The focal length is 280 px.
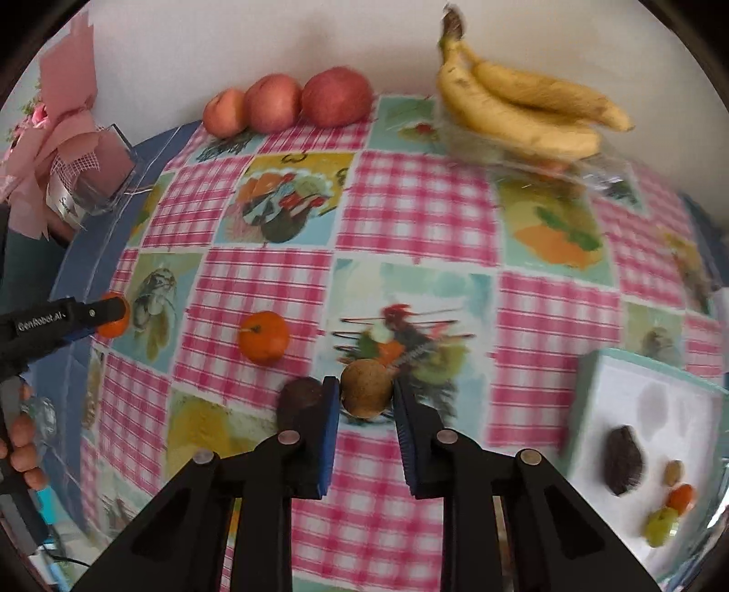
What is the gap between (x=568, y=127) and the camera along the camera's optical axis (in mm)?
153

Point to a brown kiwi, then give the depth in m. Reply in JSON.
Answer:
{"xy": [367, 387], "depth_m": 0.117}

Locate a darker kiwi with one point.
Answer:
[300,401]

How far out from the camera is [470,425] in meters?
0.162

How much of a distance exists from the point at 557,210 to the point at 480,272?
0.377 feet

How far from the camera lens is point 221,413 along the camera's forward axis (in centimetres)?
18.3

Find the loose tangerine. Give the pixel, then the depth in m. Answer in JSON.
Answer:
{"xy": [263, 337], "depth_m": 0.169}

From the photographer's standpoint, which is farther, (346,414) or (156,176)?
(156,176)

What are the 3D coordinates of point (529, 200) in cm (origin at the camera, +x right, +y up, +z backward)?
(14.9, 10.2, -20.4)

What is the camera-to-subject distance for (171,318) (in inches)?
8.41

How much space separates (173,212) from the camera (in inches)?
10.00

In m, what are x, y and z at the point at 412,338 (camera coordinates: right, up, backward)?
(0.033, -0.017, -0.185)

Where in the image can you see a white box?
(647, 437)

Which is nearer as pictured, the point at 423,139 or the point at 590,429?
the point at 590,429

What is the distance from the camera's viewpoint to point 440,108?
182mm

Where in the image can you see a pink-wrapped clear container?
(87, 182)

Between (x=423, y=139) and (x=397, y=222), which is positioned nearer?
(x=397, y=222)

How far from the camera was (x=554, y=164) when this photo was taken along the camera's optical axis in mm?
173

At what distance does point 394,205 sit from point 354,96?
5.62 inches

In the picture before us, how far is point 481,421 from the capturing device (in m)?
0.162

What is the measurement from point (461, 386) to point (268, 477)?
0.142 meters
